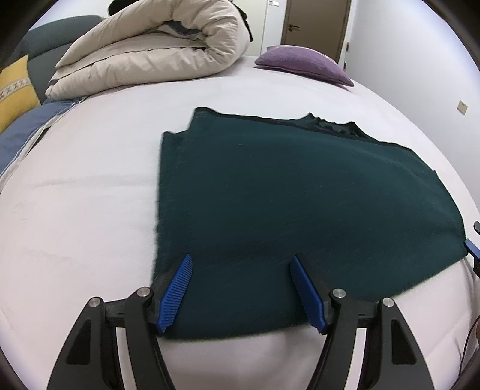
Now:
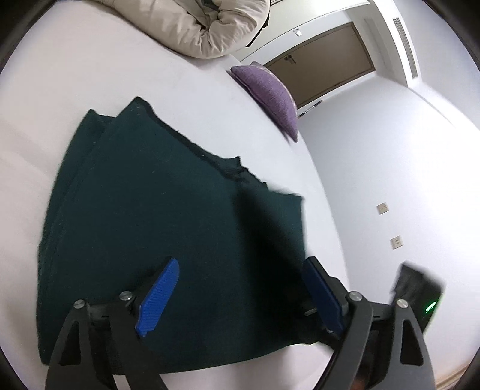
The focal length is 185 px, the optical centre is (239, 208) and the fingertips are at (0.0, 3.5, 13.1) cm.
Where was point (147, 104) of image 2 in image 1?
[207, 108]
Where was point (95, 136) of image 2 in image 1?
[177, 144]
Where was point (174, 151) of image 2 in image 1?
[250, 127]
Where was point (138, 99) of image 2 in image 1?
[198, 108]
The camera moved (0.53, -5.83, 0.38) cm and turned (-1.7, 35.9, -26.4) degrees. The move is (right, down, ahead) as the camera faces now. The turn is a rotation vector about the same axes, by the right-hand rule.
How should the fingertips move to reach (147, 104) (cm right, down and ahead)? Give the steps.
Same point in image 1: (207, 108)
Lens distortion: too large to triangulate
Depth ~ 16.4 cm
Right of the camera ~ -10.3 cm
Down from the camera ~ -11.7 cm
From the fingertips = (right, down, depth) - fingertips = (-10.3, -11.7, 16.4) - (0.0, 3.5, 13.1) = (-10.3, -15.2, 3.3) cm
Is that point where the fingertips would close? no
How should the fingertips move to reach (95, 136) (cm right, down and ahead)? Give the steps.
Same point in image 1: (177, 144)
Lens distortion: too large to triangulate
Depth ~ 11.9 cm
Right of the camera ~ -13.0 cm
Down from the camera ~ -6.5 cm
From the fingertips = (right, down, depth) - fingertips = (-13.0, -6.5, 11.9) - (0.0, 3.5, 13.1) = (-13.0, -10.0, -1.2) cm
Is that point where the fingertips would close? no
